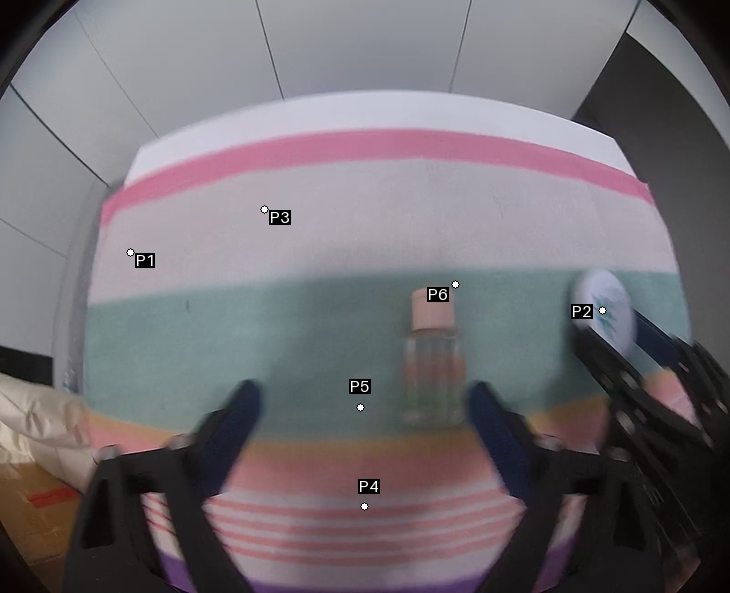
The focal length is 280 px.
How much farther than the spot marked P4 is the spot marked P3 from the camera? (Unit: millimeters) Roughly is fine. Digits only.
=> 37
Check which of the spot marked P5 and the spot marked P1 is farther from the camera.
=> spot marked P1
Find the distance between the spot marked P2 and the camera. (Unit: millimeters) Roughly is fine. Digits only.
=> 122
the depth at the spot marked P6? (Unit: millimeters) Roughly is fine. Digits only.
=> 146
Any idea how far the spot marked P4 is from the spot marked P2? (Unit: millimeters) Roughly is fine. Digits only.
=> 175
